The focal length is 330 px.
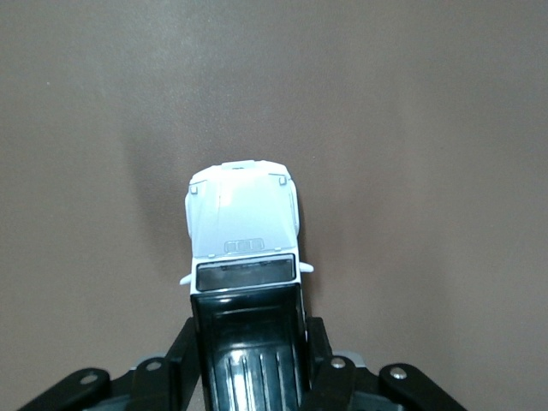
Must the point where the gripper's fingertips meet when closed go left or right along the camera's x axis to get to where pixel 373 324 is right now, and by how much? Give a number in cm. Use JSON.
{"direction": "right", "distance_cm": 6.4}

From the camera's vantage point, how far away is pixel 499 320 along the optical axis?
0.609 feet

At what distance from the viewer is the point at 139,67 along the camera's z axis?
16.7 cm

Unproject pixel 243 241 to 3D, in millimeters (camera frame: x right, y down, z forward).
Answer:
(-14, 14, 144)

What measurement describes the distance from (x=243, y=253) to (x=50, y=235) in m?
0.11

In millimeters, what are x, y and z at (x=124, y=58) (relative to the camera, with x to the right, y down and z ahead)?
(-77, -76, 167)

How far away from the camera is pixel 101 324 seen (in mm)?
176

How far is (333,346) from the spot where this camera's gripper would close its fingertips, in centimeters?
4.8

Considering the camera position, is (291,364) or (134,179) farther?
(134,179)

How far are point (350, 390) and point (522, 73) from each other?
18.4 centimetres

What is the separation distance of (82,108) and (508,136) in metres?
0.22

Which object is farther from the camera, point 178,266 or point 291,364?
point 178,266

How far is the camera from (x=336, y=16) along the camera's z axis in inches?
6.66

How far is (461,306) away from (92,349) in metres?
0.20

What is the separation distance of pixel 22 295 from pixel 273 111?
16.3 centimetres

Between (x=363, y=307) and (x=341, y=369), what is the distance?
0.07 m

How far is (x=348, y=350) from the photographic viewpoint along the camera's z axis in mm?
183

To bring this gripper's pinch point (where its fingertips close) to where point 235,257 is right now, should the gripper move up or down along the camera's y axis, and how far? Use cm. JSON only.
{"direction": "up", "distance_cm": 4.2}

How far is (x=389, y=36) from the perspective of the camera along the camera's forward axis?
0.561 ft

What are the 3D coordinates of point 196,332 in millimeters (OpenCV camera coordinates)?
(-32, 50, 133)

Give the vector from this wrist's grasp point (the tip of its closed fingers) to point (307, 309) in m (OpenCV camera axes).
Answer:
(0.027, -0.008, 0.016)

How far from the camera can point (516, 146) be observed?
0.585ft

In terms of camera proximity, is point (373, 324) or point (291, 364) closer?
point (291, 364)

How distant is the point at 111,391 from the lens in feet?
0.36

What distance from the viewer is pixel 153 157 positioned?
0.17m
